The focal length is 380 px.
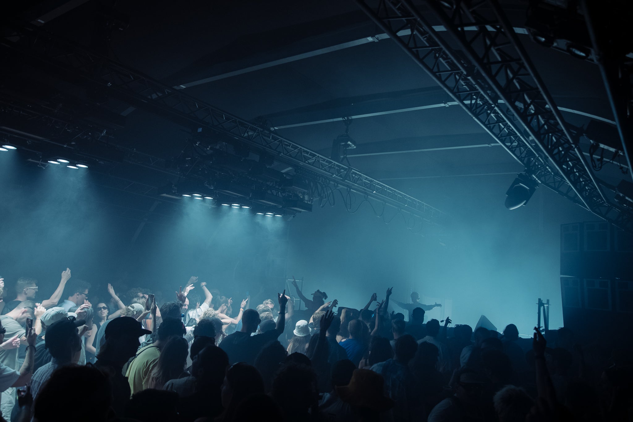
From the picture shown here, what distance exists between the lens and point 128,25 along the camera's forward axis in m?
5.68

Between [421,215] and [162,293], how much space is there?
9.50 meters

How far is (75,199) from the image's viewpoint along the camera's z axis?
36.1 ft

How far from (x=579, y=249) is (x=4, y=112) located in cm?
1105

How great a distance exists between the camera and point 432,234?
15.3m

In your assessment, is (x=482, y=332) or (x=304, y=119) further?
(x=304, y=119)

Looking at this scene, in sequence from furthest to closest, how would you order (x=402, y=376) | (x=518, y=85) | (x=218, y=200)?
(x=218, y=200)
(x=518, y=85)
(x=402, y=376)

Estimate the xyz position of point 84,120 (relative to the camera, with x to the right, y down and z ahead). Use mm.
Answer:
(-3633, -1413, 5910)

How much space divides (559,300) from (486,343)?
9.38 metres

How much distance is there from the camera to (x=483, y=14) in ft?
17.5

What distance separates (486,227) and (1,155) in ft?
49.3

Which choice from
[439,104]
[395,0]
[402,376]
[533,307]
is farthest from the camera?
[533,307]

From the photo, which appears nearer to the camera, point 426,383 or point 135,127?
point 426,383

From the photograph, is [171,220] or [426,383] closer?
[426,383]

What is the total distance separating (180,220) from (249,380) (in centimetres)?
1231

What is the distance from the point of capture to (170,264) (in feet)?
44.4

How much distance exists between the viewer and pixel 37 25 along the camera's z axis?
523cm

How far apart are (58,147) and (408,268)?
12.6 m

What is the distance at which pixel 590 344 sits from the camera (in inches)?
238

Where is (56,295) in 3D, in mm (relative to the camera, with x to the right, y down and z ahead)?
(-4152, 1348, 6031)

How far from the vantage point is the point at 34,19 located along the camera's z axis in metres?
5.37

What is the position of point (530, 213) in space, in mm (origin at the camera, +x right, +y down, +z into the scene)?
(7424, 96, 13070)

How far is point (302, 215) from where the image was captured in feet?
53.1
